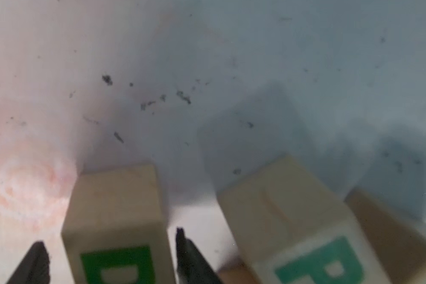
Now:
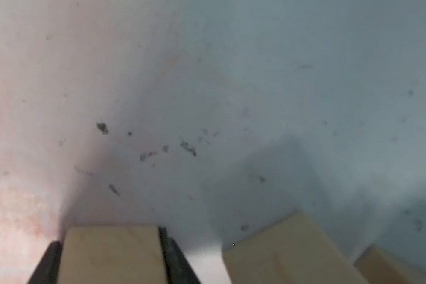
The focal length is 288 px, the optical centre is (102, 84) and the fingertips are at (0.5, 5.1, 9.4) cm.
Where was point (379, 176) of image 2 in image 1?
[357, 120]
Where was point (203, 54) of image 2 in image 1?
[193, 11]
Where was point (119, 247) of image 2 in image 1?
[120, 181]
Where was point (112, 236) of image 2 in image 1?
[117, 175]
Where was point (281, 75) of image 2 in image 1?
[263, 27]
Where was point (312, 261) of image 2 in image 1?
[295, 190]
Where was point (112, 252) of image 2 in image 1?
[114, 185]
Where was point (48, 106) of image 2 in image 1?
[60, 62]
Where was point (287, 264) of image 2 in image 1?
[273, 195]
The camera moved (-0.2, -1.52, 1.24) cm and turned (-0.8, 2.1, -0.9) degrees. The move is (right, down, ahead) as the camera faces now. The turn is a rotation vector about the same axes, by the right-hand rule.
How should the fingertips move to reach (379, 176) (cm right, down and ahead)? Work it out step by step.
In image 1: (357, 120)
Lens distortion: small
Corrected for the turn = (357, 120) rotated by (0.8, -2.1, 0.9) degrees = (338, 119)
Parallax in y = 119 − 176 = -57 px
Pixels from centre = 119 − 84 = 35 px
Depth = (focal length × move down − pixels from centre × move ahead) / parallax = (288 × (-1.52) − 35 × 1.24) / (-57) = (-437.76 − 43.4) / (-57) = -481.16 / (-57) = 8.4 cm
Right of the camera ≈ 8.2 cm
Down from the camera ≈ 2.5 cm
From the fingertips = (right, down, depth) − fingertips = (8.2, 2.5, 8.4) − (0.5, 5.1, 9.4) = (7.7, -2.6, -1.0) cm
Would the fingertips close on that exact spot? no
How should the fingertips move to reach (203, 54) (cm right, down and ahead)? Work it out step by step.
In image 1: (193, 11)
Lens distortion: small
Corrected for the turn = (193, 11) rotated by (0.8, -2.1, 0.9) degrees = (183, 9)
Parallax in y = 9 − 54 = -45 px
Pixels from centre = 9 − 84 = -75 px
Depth = (focal length × move down − pixels from centre × move ahead) / parallax = (288 × (-1.52) − (-75) × 1.24) / (-45) = (-437.76 − (-93)) / (-45) = -344.76 / (-45) = 7.7 cm
Right of the camera = (x − centre x) × depth / focal length = (203 − 102) × 7.7 / 288 = 2.7 cm
Down from the camera = (y − centre y) × depth / focal length = (54 − 84) × 7.7 / 288 = -0.8 cm
From the fingertips = (right, down, depth) − fingertips = (2.7, -0.8, 7.7) − (0.5, 5.1, 9.4) = (2.2, -5.9, -1.7) cm
Would the fingertips close on that exact spot? no
